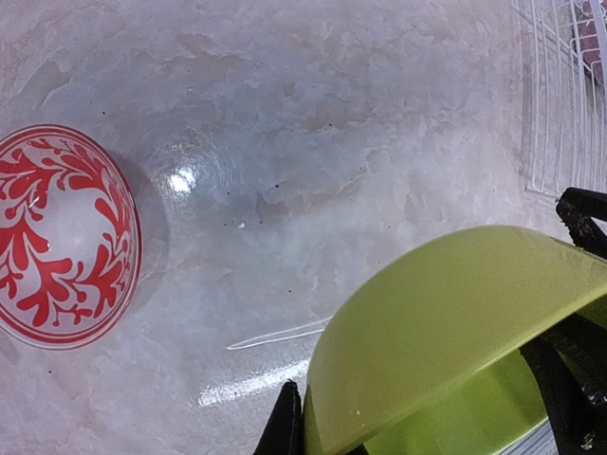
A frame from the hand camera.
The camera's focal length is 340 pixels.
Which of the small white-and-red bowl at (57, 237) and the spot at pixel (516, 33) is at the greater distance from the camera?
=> The spot at pixel (516, 33).
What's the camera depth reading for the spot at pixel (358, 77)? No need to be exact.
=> 227 mm.
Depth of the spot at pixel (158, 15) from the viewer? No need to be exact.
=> 185 mm.
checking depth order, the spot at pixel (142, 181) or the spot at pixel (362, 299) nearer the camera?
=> The spot at pixel (362, 299).
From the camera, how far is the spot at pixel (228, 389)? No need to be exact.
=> 218 mm.
